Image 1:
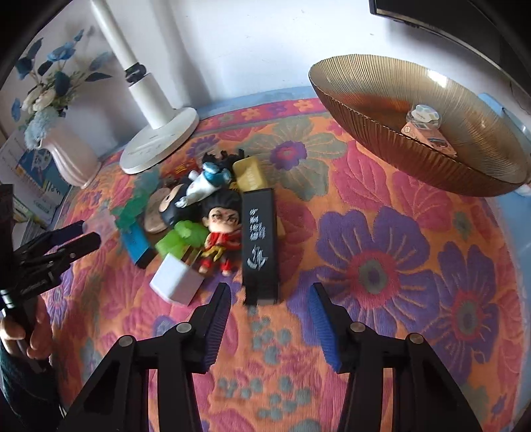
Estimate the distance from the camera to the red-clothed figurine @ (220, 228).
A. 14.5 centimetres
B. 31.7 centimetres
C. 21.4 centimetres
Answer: A. 14.5 centimetres
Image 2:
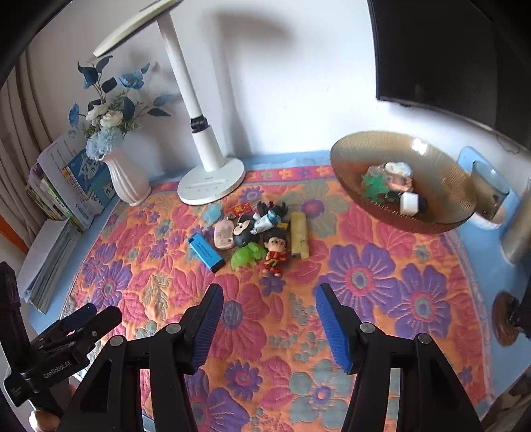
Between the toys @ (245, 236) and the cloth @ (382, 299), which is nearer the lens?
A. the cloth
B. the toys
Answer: A. the cloth
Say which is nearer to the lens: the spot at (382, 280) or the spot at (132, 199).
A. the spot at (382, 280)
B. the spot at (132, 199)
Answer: A. the spot at (382, 280)
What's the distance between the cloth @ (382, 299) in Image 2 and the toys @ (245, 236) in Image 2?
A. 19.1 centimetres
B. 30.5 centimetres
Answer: A. 19.1 centimetres
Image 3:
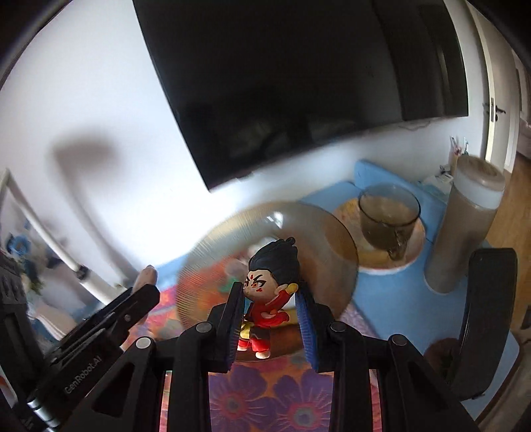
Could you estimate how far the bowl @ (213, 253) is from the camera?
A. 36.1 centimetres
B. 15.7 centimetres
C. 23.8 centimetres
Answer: A. 36.1 centimetres
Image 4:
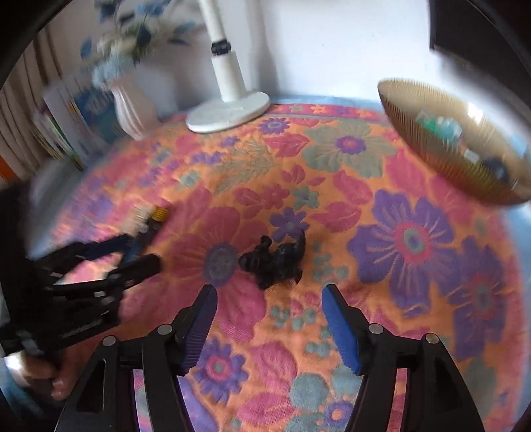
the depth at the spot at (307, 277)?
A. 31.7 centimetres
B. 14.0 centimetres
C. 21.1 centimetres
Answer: B. 14.0 centimetres
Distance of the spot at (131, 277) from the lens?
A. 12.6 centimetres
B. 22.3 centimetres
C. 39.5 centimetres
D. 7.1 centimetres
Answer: A. 12.6 centimetres
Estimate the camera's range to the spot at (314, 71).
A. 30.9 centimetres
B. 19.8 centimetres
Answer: A. 30.9 centimetres
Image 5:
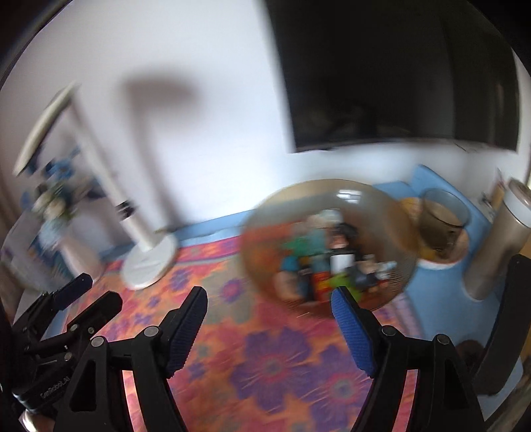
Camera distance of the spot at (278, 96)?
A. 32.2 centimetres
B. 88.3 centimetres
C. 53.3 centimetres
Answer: A. 32.2 centimetres
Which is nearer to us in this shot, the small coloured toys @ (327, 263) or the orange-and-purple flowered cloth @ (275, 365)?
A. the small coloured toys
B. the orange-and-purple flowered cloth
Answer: B. the orange-and-purple flowered cloth
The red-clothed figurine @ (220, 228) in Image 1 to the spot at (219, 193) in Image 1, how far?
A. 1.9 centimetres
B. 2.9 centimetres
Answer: B. 2.9 centimetres
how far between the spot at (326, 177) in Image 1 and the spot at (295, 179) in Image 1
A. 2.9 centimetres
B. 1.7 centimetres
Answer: A. 2.9 centimetres
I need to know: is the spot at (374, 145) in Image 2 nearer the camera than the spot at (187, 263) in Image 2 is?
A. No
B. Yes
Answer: A. No
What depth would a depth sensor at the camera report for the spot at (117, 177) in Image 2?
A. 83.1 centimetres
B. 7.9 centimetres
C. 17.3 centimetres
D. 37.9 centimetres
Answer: D. 37.9 centimetres
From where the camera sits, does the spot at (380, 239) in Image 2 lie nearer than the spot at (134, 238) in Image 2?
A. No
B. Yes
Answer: B. Yes
